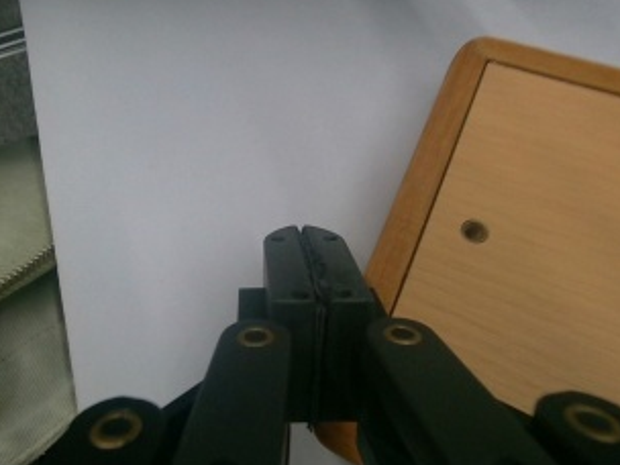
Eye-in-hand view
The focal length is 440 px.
camera depth of pixel (x=60, y=198) ... 14 centimeters
nearest pick (pixel (x=280, y=215), pixel (x=531, y=368)) ... pixel (x=531, y=368)
foreground pick, pixel (x=311, y=439) vs pixel (x=3, y=355) ... pixel (x=311, y=439)
sensor-to-pixel (x=472, y=437) distance ... 5 centimeters
camera range to pixel (x=278, y=37) ... 16 centimeters
range pixel (x=531, y=368) to pixel (x=280, y=215) ... 8 centimeters
